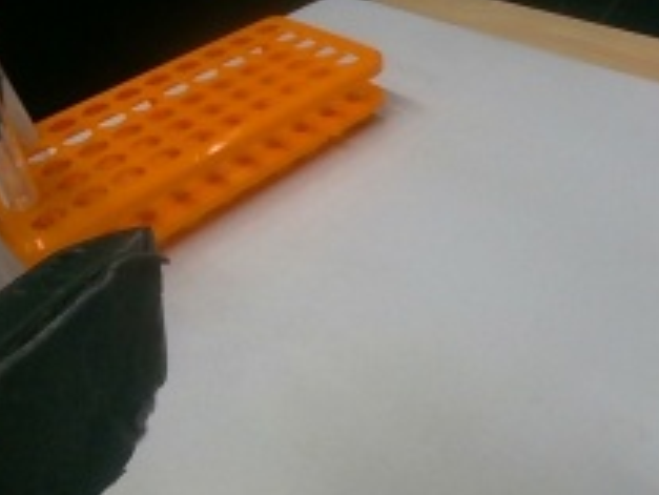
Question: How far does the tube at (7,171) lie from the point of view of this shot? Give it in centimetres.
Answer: 36 cm

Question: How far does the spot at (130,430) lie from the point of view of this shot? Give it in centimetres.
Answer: 8 cm

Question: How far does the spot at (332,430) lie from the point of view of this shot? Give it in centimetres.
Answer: 29 cm

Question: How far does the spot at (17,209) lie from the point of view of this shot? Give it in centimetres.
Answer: 37 cm

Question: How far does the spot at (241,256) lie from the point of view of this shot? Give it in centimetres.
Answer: 39 cm

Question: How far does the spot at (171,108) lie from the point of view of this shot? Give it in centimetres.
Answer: 43 cm

